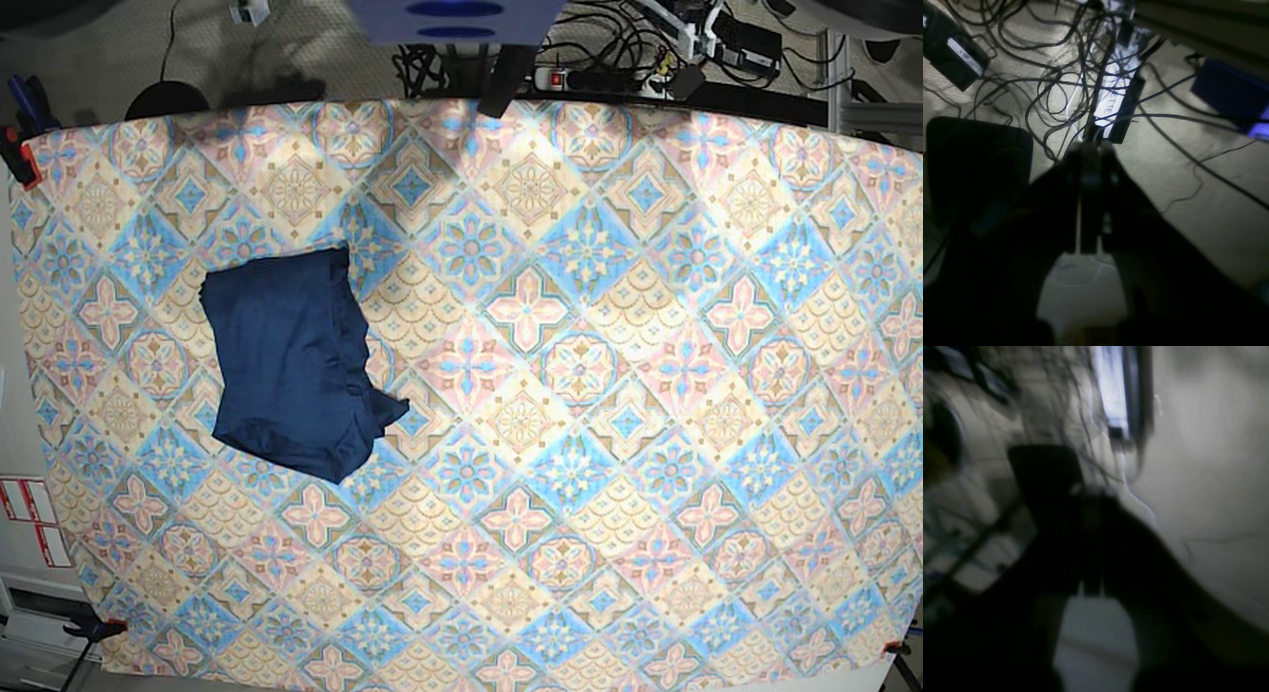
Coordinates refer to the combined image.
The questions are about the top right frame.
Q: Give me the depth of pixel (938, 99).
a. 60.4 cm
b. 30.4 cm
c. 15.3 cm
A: a.
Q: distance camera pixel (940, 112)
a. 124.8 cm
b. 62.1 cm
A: b.
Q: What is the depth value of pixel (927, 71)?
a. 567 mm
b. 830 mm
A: a.
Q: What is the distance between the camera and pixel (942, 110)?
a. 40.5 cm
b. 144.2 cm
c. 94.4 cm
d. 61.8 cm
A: d.
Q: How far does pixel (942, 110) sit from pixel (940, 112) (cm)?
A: 0.7 cm
